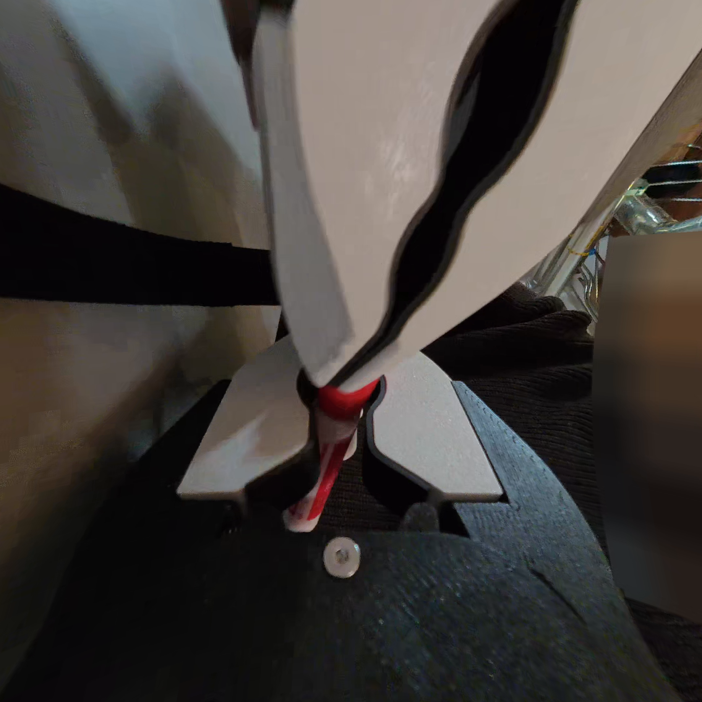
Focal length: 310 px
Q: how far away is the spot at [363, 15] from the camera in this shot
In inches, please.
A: I'd say 1.3 in.
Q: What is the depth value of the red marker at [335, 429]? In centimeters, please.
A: 9.5 cm, roughly.
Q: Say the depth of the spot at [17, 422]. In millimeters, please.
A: Looks like 59 mm.
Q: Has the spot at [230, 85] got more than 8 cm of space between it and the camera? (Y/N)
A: Y.
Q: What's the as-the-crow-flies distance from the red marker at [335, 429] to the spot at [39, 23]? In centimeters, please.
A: Approximately 11.8 cm.
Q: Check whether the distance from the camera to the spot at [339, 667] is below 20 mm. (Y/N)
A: N.
